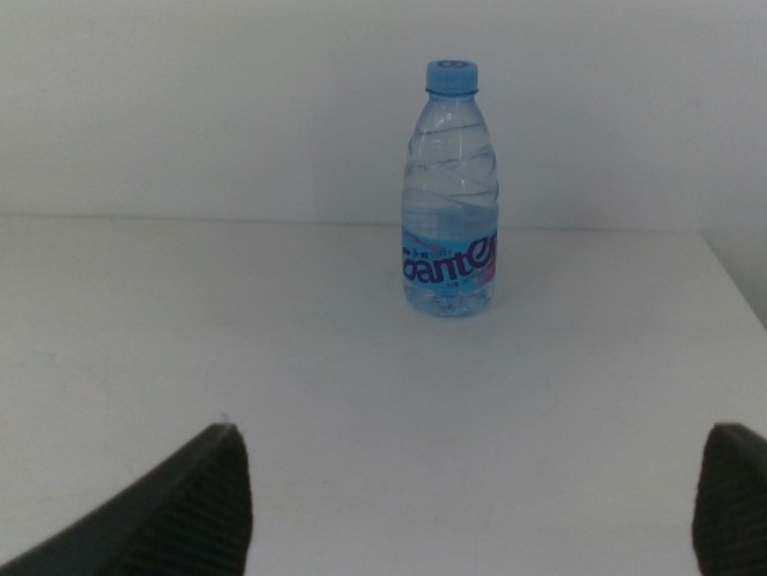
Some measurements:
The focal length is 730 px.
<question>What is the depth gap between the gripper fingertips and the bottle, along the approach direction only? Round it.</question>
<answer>0.37 metres</answer>
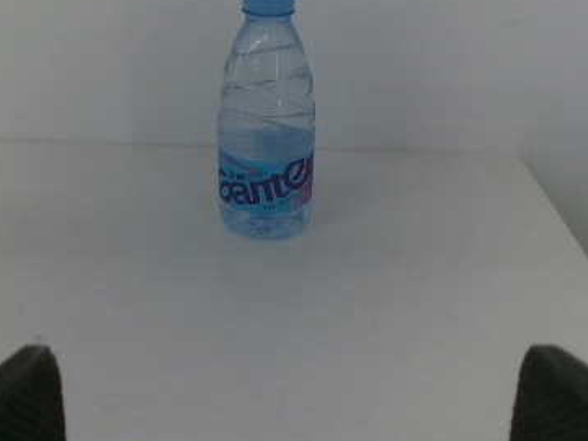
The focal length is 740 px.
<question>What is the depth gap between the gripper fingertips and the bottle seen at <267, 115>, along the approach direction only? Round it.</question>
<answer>0.37 metres</answer>
